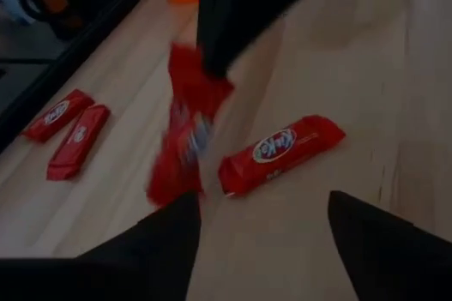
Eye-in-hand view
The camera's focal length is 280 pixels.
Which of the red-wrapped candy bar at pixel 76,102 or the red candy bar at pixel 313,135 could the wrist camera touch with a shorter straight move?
the red candy bar

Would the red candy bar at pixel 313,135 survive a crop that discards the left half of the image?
yes

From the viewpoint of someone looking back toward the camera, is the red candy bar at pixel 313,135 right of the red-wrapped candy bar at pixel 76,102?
no

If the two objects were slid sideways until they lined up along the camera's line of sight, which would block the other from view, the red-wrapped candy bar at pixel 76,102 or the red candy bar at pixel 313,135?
the red candy bar

